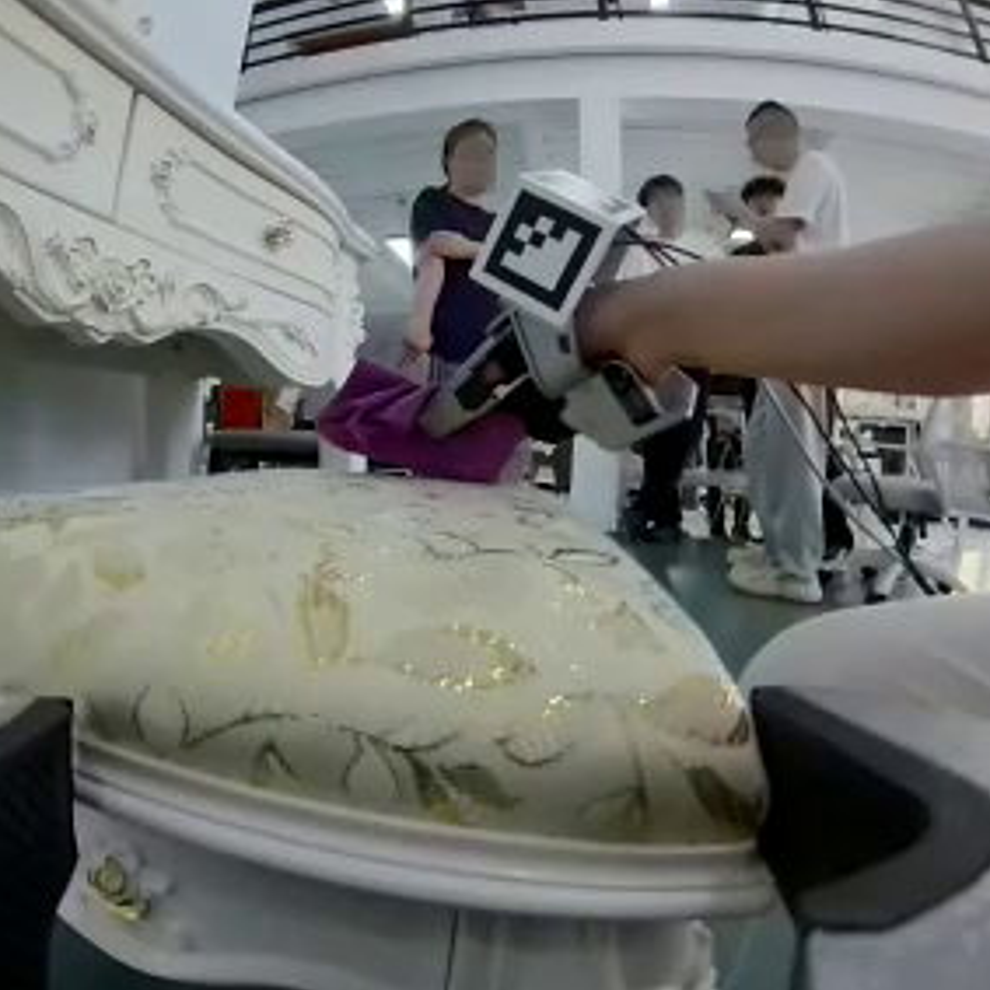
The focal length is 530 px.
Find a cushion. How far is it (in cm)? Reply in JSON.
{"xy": [418, 652], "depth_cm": 9.1}
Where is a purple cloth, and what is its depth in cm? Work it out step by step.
Pixel: (372, 414)
Edge pixels: (334, 396), (510, 464)
Apparent span = √((510 − 334)² + (464 − 396)²) = 189 px
Physical span ≈ 13.9 cm
Depth = focal length × physical span ÷ apparent span = 530 × 13.9 ÷ 189 = 39.0 cm
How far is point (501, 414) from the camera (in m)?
0.361
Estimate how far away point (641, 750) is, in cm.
7.6
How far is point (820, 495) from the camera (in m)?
1.491
